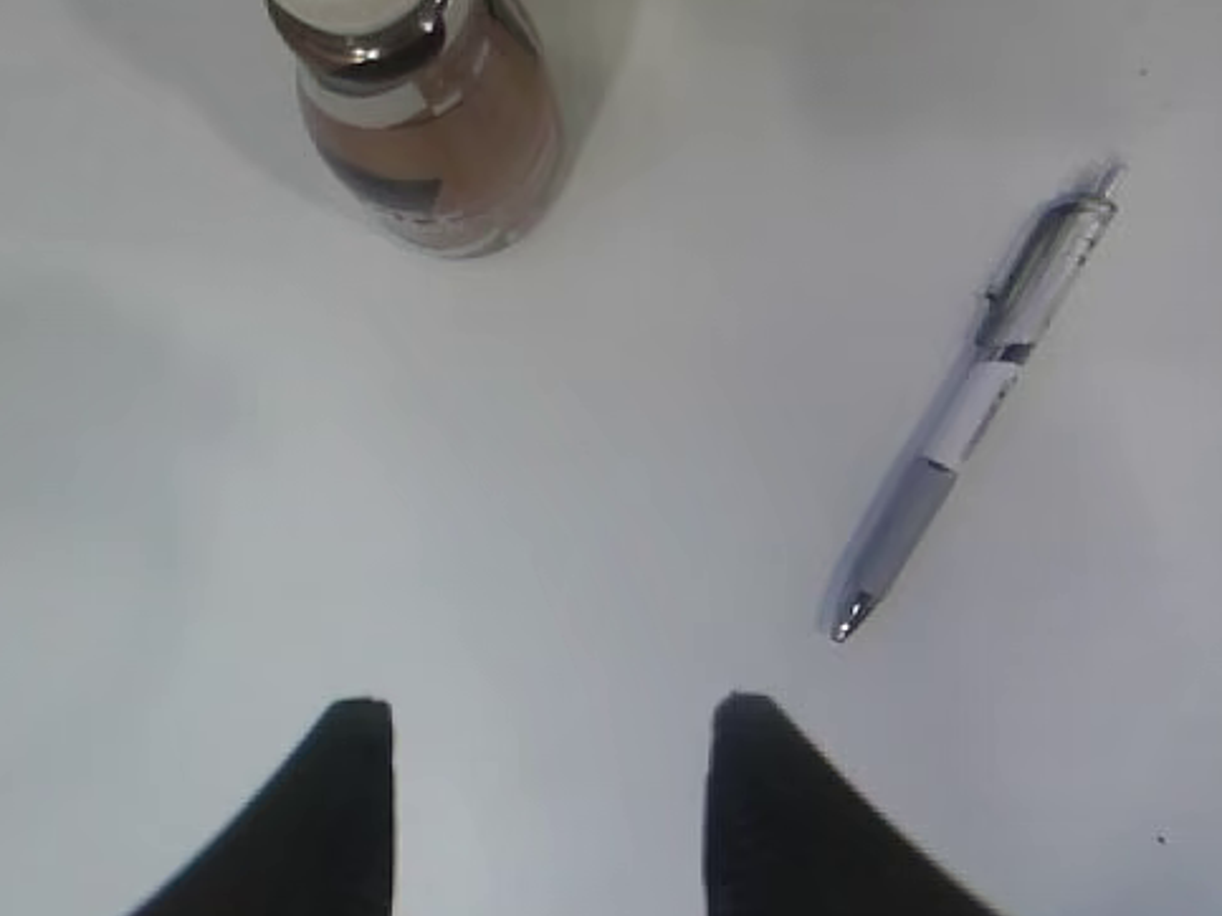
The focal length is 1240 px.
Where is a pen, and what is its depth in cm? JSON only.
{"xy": [1071, 223], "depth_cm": 33.7}
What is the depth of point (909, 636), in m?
0.35
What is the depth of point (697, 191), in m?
0.35
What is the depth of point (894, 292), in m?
0.35
